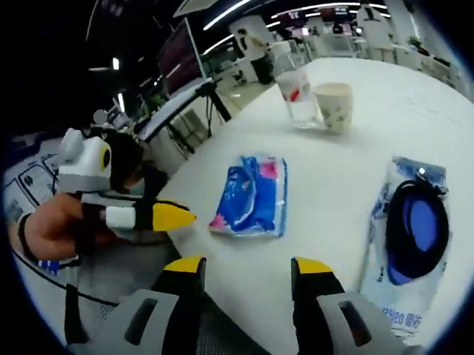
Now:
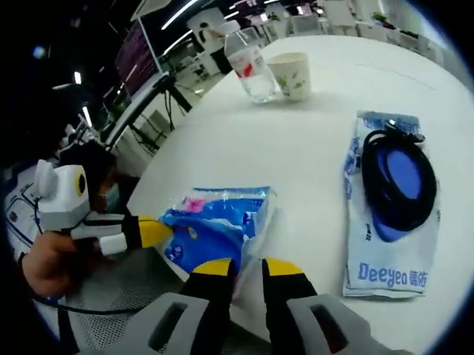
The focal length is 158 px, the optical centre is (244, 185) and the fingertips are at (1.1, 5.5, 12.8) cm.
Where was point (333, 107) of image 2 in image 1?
[370, 145]
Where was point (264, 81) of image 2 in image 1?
[308, 108]
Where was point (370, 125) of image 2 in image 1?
[402, 171]
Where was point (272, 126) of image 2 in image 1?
[311, 156]
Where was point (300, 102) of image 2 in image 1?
[339, 135]
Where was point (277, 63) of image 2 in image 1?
[323, 94]
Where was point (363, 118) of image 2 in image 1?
[396, 164]
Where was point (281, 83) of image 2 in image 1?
[325, 114]
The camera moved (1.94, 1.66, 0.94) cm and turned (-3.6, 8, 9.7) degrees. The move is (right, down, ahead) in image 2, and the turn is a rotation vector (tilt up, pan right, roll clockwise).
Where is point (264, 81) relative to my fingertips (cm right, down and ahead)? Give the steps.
Same point in image 1: (308, 108)
Lens distortion: too large to triangulate
Estimated depth: about 23.8 cm
Right of the camera: about 3.5 cm
Down from the camera: about -18.8 cm
Offset = (right, down, depth) - fingertips = (3.5, -18.8, 23.8) - (1.1, 5.5, 12.8) = (2.4, -24.3, 11.0) cm
Between the fingers? no
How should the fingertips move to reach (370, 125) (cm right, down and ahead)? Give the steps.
Same point in image 1: (402, 171)
Lens distortion: too large to triangulate
Estimated depth: about 14.5 cm
Right of the camera: about 16.4 cm
Down from the camera: about -7.9 cm
Offset = (right, down, depth) - fingertips = (16.4, -7.9, 14.5) - (1.1, 5.5, 12.8) = (15.3, -13.4, 1.7) cm
Between the fingers? no
